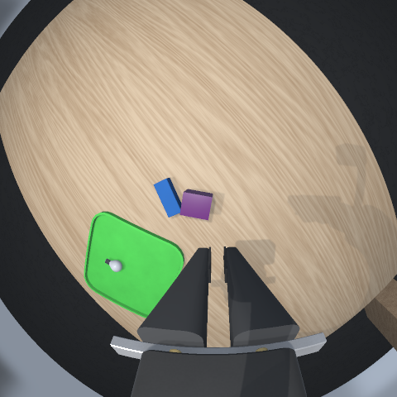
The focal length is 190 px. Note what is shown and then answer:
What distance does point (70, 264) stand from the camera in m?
0.49

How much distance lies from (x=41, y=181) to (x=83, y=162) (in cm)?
19.9

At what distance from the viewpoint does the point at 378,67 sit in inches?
33.57

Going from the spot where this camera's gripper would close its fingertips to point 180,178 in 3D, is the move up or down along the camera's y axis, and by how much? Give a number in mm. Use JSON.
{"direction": "up", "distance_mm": 84}

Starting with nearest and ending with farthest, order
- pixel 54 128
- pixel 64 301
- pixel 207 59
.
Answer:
pixel 207 59
pixel 54 128
pixel 64 301

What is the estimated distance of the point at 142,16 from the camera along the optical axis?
34.8 cm

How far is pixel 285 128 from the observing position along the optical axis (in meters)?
0.37

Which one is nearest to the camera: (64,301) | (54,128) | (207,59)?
(207,59)

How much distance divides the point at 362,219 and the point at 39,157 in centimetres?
96.5

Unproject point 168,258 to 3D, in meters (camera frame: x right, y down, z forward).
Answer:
(-0.074, 0.145, 0.441)

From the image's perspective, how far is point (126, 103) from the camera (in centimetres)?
39.4

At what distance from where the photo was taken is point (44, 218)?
0.47 metres

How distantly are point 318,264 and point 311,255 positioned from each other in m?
0.04

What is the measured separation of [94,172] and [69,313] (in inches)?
85.48

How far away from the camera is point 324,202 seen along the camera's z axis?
0.39m

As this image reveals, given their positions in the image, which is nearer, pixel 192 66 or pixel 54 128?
pixel 192 66

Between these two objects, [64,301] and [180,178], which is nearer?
[180,178]

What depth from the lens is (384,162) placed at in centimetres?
100.7

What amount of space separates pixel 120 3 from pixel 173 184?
2.067ft

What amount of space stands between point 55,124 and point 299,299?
0.87 metres

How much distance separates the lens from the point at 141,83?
0.38 m

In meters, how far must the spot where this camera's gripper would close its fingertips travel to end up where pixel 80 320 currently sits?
2.37

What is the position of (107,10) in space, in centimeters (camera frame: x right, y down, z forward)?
(-31.1, -60.7, 34.7)

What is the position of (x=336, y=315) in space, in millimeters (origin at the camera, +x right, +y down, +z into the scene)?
(457, 398, 433)

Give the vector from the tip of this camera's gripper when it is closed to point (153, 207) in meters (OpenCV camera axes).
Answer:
(-0.117, -0.021, 0.292)
